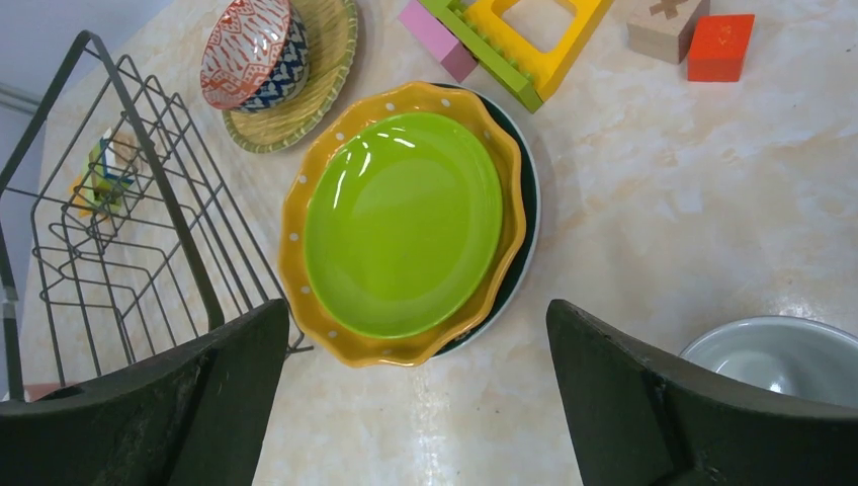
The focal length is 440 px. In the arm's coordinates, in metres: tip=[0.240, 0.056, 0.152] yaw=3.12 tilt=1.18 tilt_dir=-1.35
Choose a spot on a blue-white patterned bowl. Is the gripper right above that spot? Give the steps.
Blue-white patterned bowl: at (266, 43)
Where the gripper would land: (541, 328)
Gap right in the image ≈ -0.232 m
Gap up in the image ≈ 0.270 m
Image right, in the arm's axes = (cos(yaw), sin(yaw)) = (cos(3.12), sin(3.12)) = (-1.000, 0.022)
Image up, in the arm's axes = (-sin(yaw), cos(yaw)) = (-0.022, -1.000)
Move = gap right × image right + gap up × image up = -0.232 × (-1.000, 0.022) + 0.270 × (-0.022, -1.000) = (0.226, -0.275) m
Target = tip + move = (0.240, 0.056) + (0.226, -0.275) = (0.466, -0.219) m
Distance to move = √(0.226² + (-0.275)²) = 0.356 m
Lined up (within 0.02 m)? 0.356 ≥ 0.02, so no
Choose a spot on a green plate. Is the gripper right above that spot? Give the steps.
Green plate: at (406, 205)
Where the gripper would land: (541, 328)
Gap right in the image ≈ -0.077 m
Gap up in the image ≈ 0.082 m
Image right, in the arm's axes = (cos(yaw), sin(yaw)) = (cos(3.12), sin(3.12)) = (-1.000, 0.022)
Image up, in the arm's axes = (-sin(yaw), cos(yaw)) = (-0.022, -1.000)
Move = gap right × image right + gap up × image up = -0.077 × (-1.000, 0.022) + 0.082 × (-0.022, -1.000) = (0.075, -0.084) m
Target = tip + move = (0.240, 0.056) + (0.075, -0.084) = (0.315, -0.028) m
Distance to move = √(0.075² + (-0.084)²) = 0.113 m
Lined up (within 0.02 m)? 0.113 ≥ 0.02, so no
